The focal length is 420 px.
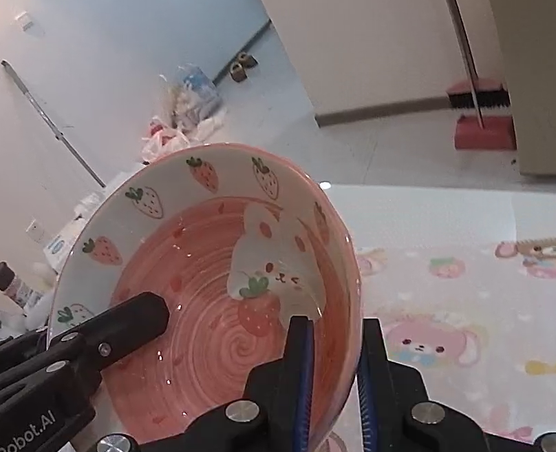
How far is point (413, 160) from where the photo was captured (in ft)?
5.114

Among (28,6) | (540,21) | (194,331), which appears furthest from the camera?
(28,6)

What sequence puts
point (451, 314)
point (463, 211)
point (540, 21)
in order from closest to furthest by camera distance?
1. point (451, 314)
2. point (463, 211)
3. point (540, 21)

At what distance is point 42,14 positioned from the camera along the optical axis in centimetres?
192.4

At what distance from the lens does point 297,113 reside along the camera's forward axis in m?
2.248

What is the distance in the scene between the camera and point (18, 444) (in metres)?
0.077

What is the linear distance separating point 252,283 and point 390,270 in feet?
0.713

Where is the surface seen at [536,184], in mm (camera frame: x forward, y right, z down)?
(1187, 835, -135)

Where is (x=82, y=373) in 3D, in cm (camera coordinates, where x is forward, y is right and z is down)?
(12.2, -6.5, 4.7)

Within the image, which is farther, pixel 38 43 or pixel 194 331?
pixel 38 43

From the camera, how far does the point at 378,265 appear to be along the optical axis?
0.371 m

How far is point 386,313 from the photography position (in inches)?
13.11

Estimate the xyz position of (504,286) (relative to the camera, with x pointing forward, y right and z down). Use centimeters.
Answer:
(29.4, 17.6, 4.8)

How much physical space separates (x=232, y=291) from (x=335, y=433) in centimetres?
17.3

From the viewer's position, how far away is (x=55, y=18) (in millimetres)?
1999

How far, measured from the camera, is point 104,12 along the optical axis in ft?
7.410

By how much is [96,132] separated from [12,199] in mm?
656

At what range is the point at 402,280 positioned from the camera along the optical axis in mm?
347

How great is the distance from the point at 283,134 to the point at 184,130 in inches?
33.12

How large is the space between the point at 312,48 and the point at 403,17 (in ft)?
1.452

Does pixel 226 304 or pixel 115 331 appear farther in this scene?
pixel 226 304

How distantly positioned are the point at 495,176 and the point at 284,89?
158.4 centimetres

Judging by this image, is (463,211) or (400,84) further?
(400,84)
